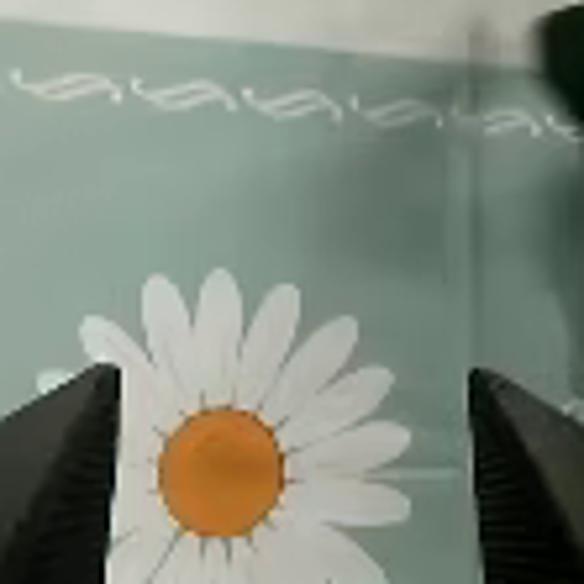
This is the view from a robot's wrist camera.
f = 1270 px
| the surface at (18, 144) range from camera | 0.360 metres |
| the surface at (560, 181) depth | 0.411 metres |
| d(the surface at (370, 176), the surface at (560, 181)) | 0.066 metres |
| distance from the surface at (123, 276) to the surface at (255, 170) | 0.051 metres |
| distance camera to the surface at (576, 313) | 0.410 metres |
